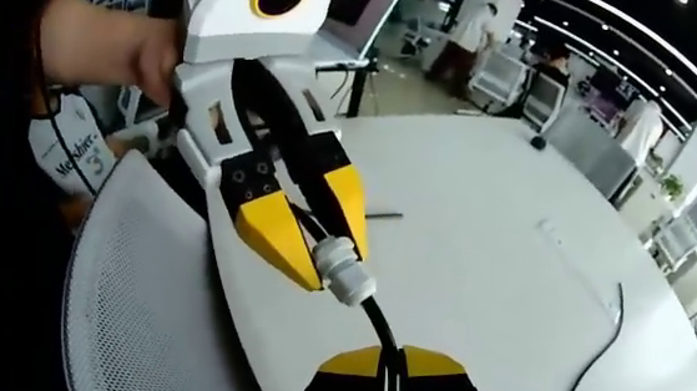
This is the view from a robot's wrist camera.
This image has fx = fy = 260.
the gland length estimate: 3.2 cm.
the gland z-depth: 11.3 cm.
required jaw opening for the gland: 1.9 cm.
